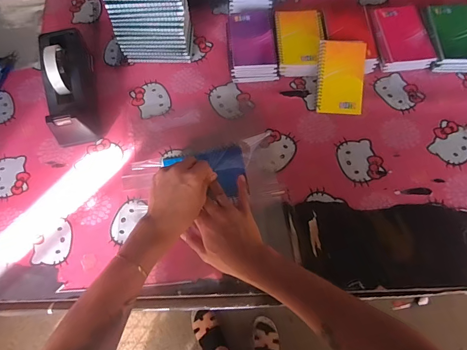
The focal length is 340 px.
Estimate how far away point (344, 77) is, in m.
0.622
